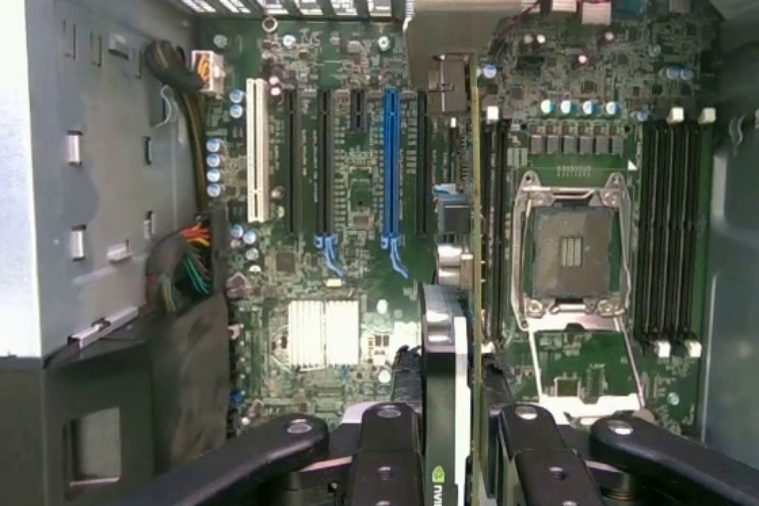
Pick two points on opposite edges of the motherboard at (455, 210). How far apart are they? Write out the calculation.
Physical size ≈ 30.6 cm
Edge pixels: (227, 209), (707, 212)
Size in pixels = sqrt((707 - 227)^2 + (212 - 209)^2) = 480 px
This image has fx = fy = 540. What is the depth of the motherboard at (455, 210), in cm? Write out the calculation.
Depth = focal length * physical size / size in pixels = 540 * 30.6 / 480 = 34.4 cm
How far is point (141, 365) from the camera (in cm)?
22.3
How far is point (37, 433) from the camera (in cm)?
19.2
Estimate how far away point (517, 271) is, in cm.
34.2
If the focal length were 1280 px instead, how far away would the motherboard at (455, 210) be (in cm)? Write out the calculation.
Depth = focal length * physical size / size in pixels = 1280 * 30.6 / 480 = 81.6 cm
